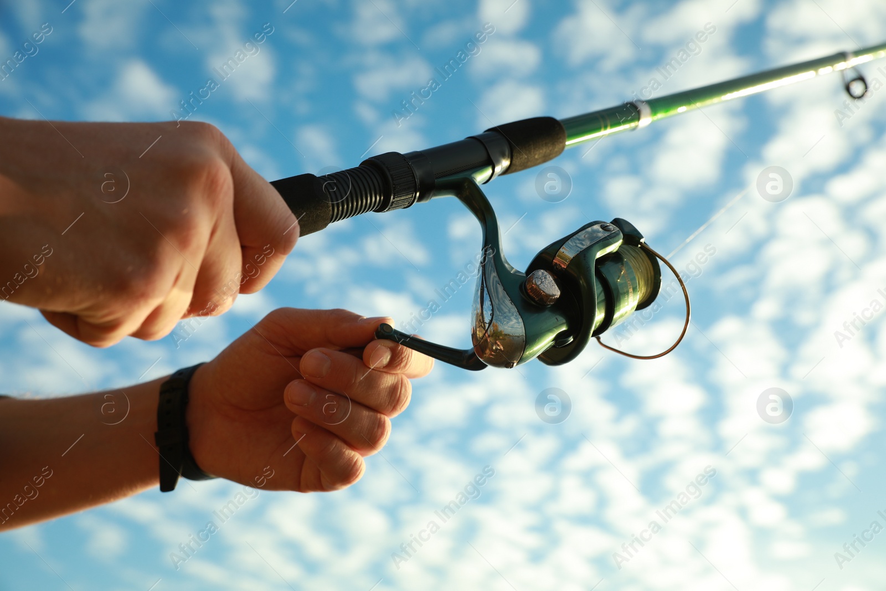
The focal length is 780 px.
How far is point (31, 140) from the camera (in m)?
0.209
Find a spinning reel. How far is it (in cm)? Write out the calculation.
Location: (549, 292)
Edge pixels: (379, 338), (658, 263)
Size in the image = √((658 − 379)² + (338 − 263)²) = 289 px
Real size ≈ 12.7 cm
Distance = focal length × real size / size in the image = 780 × 12.7 / 289 = 34.3 cm
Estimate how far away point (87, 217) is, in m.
0.207
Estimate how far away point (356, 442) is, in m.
0.406
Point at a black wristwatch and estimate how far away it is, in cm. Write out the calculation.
Location: (175, 431)
Edge pixels: (175, 373), (175, 487)
Size in the image = 487 − 373 = 114 px
Real size ≈ 6.6 cm
Distance = focal length × real size / size in the image = 780 × 6.6 / 114 = 45.2 cm
